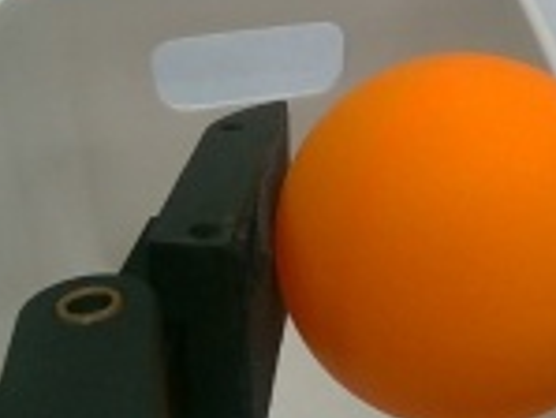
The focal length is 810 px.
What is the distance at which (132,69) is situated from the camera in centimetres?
16.9

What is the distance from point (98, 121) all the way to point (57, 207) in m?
0.021

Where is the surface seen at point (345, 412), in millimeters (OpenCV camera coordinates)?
(17, 49, 199)

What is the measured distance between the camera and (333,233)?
0.084 m

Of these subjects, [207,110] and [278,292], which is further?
[207,110]

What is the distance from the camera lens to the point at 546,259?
7.8 cm

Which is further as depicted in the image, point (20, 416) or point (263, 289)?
point (263, 289)

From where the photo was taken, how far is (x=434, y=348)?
8.1 centimetres

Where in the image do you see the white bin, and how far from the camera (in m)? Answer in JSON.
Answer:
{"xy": [39, 87], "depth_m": 0.160}

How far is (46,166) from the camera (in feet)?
0.560

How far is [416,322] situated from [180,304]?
0.075 feet

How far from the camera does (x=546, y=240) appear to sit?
78 millimetres

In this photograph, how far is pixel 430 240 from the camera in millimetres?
79

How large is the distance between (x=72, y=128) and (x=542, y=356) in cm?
12.1

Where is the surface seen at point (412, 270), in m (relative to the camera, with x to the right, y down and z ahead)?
(0.013, 0.006, 0.080)

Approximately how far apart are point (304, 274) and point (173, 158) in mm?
109

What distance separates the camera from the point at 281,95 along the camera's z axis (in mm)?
259

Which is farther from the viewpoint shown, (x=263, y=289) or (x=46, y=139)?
(x=46, y=139)
